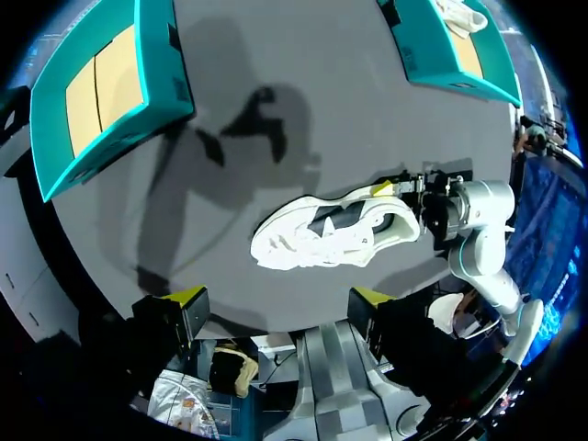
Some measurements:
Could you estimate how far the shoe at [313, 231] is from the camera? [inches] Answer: 11.8 in, roughly.
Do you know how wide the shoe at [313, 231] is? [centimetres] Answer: Around 10.9 cm across.
